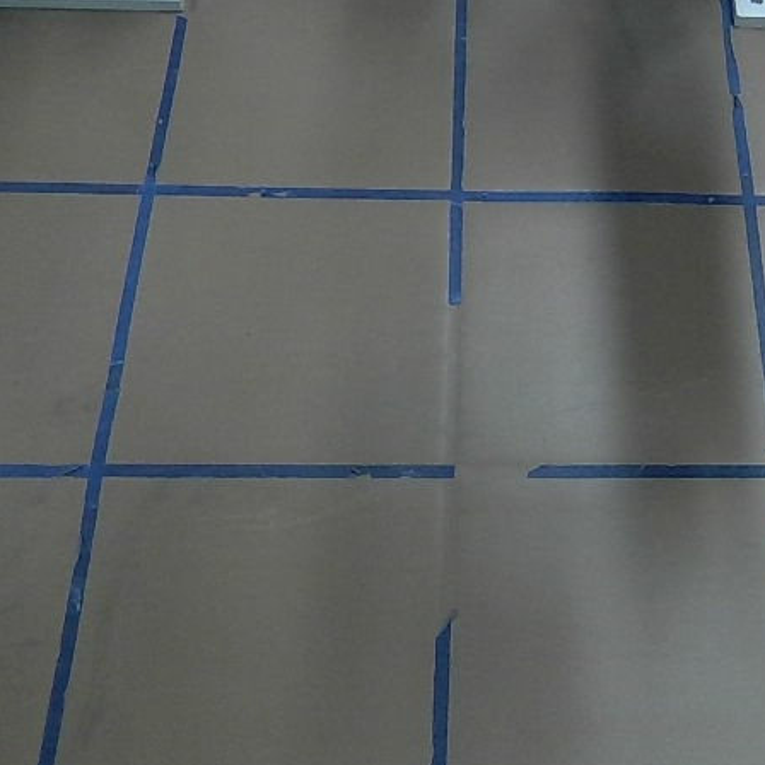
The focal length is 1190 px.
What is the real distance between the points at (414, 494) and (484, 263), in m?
0.20
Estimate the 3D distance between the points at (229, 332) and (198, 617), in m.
0.21
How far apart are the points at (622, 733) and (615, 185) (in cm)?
43.3
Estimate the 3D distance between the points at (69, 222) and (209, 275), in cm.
12.4
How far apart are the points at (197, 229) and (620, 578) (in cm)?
42.9
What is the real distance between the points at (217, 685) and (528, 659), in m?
0.20
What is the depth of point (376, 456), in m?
0.86
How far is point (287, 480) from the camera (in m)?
0.84
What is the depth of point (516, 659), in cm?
78.9
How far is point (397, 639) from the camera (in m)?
0.79
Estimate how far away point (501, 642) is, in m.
0.80
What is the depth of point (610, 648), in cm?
79.8
